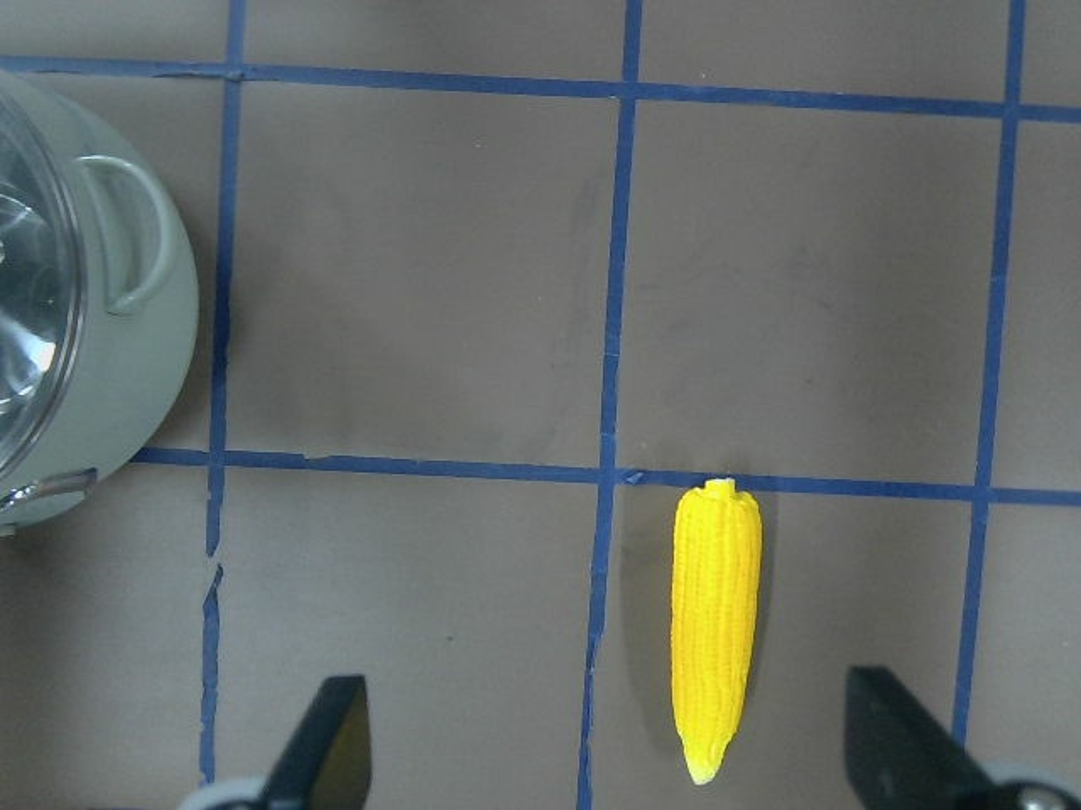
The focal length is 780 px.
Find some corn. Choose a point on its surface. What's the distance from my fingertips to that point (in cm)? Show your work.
Where the fingertips would meet: pixel (602, 689), depth ~ 16.0 cm
Corn: pixel (718, 522), depth ~ 44.8 cm
Ahead = object depth - fingertip depth = 44.8 - 16.0 = 28.8 cm
Right of the fingertips ~ 8.8 cm
Down from the fingertips ~ 0.8 cm
Total distance = sqrt(ahead**2 + right**2 + down**2) = sqrt(28.8**2 + 8.8**2 + 0.8**2) = 30.1 cm
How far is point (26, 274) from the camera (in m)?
0.39
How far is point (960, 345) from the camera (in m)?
0.48
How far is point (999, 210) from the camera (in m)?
0.48
